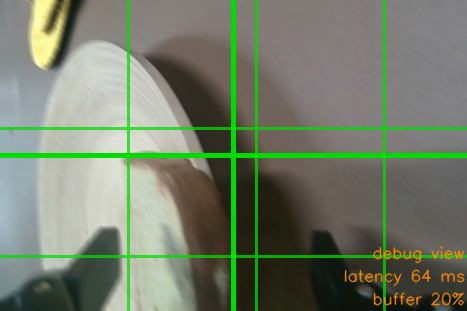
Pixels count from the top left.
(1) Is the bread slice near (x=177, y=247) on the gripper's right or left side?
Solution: Left.
